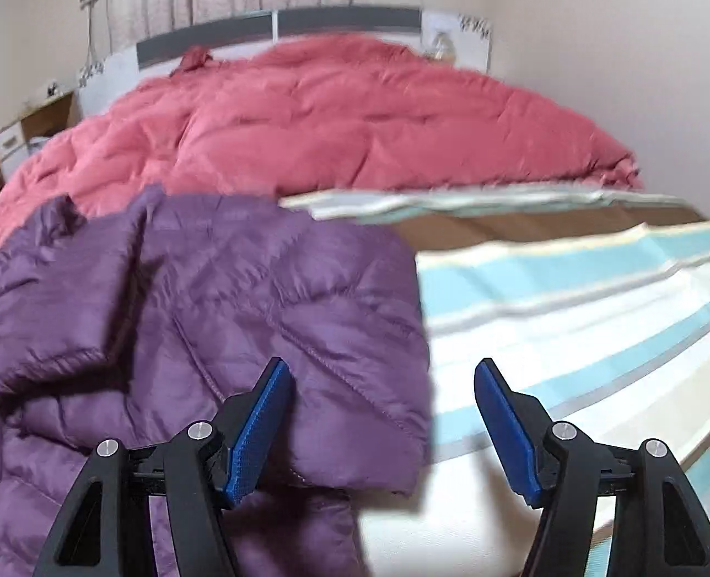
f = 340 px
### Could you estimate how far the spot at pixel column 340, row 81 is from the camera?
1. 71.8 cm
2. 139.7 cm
1. 71.8 cm

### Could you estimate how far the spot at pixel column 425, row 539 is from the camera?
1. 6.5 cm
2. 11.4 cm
2. 11.4 cm

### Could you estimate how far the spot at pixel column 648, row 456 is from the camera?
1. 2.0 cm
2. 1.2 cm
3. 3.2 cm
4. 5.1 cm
4. 5.1 cm

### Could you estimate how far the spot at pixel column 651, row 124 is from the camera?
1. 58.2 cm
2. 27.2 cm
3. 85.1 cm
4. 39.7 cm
3. 85.1 cm

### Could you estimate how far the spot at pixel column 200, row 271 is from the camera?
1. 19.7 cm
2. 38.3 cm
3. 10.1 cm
1. 19.7 cm

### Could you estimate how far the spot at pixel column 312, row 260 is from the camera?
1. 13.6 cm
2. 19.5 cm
2. 19.5 cm

